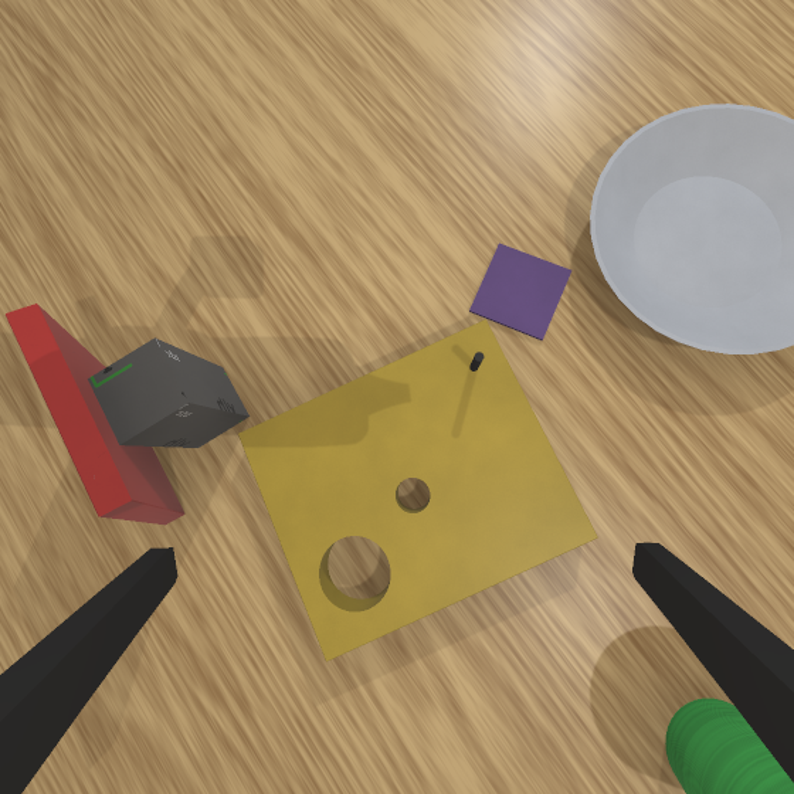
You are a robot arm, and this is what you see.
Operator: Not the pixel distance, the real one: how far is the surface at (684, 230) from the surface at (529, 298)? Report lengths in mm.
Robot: 111
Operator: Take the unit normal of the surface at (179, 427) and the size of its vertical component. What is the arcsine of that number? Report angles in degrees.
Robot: 0
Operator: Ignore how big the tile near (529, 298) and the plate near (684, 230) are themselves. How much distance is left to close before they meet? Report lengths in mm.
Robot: 21
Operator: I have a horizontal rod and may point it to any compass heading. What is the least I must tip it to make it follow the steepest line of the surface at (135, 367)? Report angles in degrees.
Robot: 0
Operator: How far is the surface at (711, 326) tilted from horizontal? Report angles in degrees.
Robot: 33
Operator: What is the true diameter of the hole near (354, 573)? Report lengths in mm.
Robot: 43
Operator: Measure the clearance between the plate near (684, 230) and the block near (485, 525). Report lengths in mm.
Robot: 76
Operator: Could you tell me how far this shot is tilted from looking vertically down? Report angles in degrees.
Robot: 9
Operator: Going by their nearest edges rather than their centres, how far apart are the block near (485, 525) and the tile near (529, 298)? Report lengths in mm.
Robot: 8
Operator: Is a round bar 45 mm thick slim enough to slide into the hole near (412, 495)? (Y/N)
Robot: N
